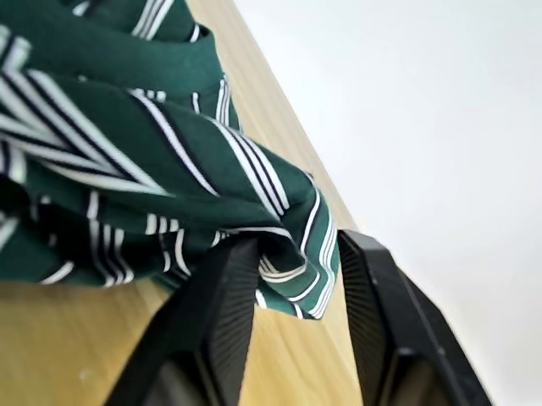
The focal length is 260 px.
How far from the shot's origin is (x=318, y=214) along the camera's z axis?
118mm

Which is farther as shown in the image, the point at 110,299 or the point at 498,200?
the point at 498,200

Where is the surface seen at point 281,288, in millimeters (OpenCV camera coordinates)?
(2, 31, 114)

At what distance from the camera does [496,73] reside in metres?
0.483

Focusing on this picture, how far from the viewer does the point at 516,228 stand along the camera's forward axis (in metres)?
0.519

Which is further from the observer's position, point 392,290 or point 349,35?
point 349,35

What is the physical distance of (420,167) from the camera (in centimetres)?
55.5

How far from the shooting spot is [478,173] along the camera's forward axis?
1.721 ft

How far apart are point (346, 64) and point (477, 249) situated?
486mm

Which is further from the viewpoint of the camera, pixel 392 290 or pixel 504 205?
pixel 504 205

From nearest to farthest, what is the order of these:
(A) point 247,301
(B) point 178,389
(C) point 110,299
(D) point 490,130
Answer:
(B) point 178,389 < (A) point 247,301 < (C) point 110,299 < (D) point 490,130

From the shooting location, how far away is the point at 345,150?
1.948 ft

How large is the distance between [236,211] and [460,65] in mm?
632

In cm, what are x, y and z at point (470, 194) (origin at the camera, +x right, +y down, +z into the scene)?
(40.4, -4.9, 53.6)

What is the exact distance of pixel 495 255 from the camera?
53.9 centimetres

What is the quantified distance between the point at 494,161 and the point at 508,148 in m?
0.034

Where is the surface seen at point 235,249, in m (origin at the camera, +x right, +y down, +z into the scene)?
(-0.012, 0.009, 0.076)

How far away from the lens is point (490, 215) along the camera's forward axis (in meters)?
0.530

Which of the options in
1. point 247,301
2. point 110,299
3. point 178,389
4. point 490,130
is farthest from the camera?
point 490,130

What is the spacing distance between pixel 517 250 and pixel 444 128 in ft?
0.965

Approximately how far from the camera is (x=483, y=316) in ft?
1.850

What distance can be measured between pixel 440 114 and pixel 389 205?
20.8 cm

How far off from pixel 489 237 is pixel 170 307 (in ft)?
2.191
